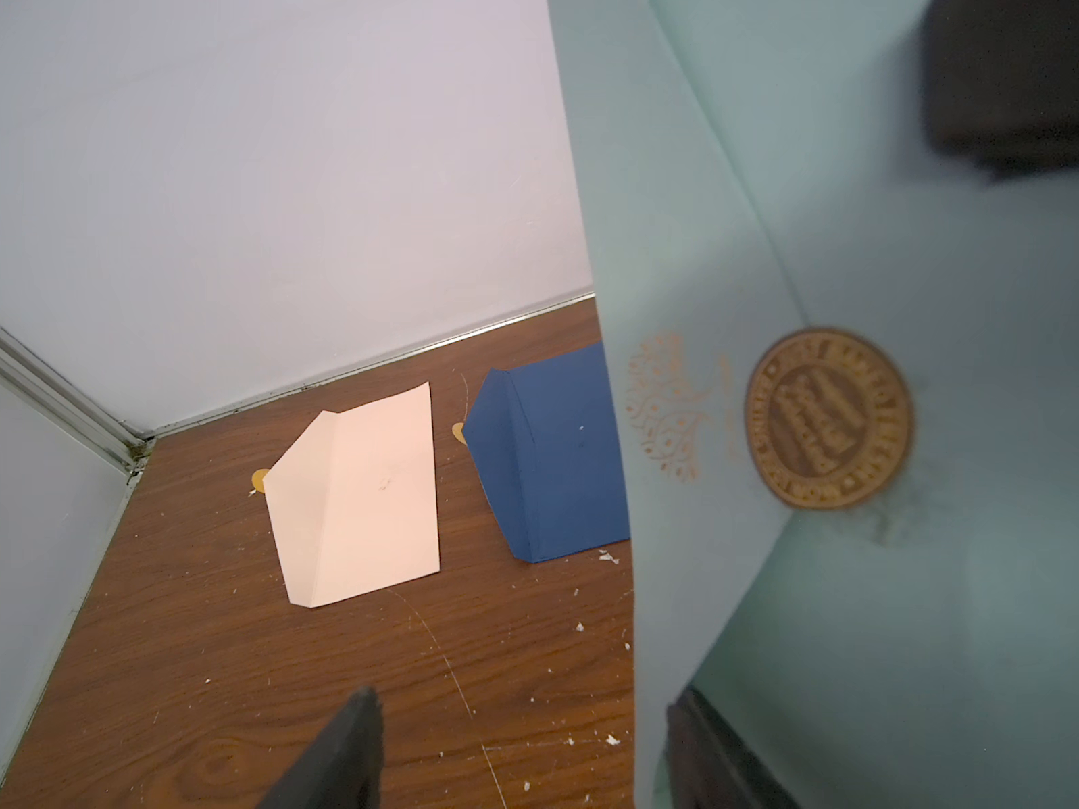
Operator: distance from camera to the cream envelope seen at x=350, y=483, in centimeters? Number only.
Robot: 44.3
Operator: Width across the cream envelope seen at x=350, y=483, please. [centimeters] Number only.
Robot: 14.7
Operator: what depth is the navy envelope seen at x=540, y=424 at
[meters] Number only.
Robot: 0.428
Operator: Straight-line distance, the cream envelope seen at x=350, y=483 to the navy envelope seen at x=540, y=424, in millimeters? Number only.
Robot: 192
